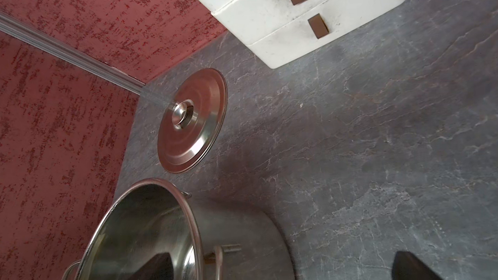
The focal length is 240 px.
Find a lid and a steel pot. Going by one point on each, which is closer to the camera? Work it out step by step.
Lid: pixel (193, 118), depth ≈ 56.8 cm
Steel pot: pixel (150, 223), depth ≈ 36.4 cm
Depths: 36.4 < 56.8
Closer to the camera: steel pot
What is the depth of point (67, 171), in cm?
67.8
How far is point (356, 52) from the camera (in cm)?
37.8
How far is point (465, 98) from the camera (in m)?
0.274
